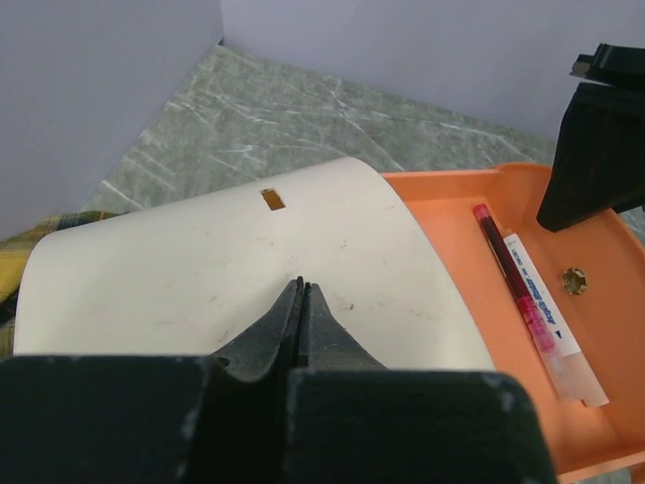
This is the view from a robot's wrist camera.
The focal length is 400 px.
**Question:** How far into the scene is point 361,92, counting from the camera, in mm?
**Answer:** 631 mm

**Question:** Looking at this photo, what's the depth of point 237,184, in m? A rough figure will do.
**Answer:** 0.50 m

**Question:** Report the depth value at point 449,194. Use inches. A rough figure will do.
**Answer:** 12 in

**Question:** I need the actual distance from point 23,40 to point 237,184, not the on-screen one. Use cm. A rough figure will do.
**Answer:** 24 cm

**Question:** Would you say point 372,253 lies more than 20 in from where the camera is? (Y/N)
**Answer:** N

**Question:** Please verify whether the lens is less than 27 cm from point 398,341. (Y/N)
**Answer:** Y

